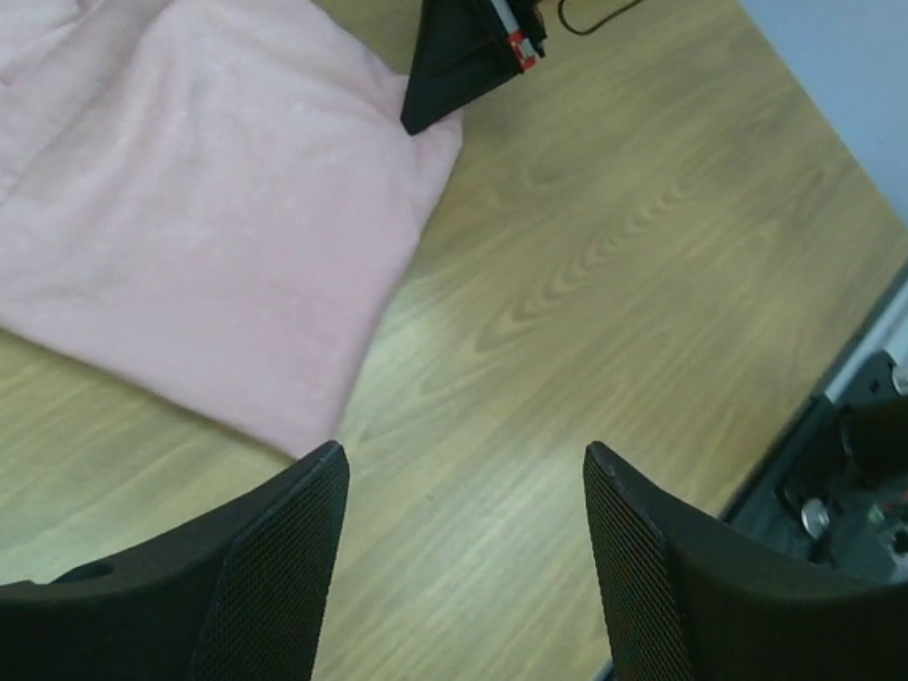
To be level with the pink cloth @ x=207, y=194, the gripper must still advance 21 centimetres.
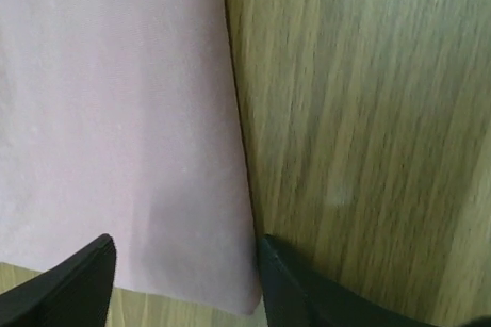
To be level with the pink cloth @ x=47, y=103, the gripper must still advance 7 centimetres.
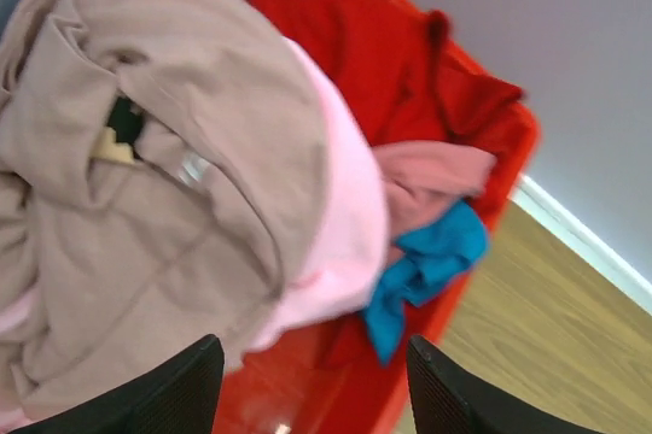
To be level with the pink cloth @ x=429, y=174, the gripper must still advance 15 centimetres.
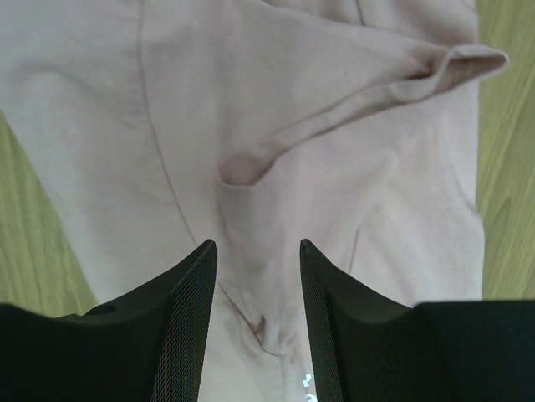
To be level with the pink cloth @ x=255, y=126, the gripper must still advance 6 centimetres.
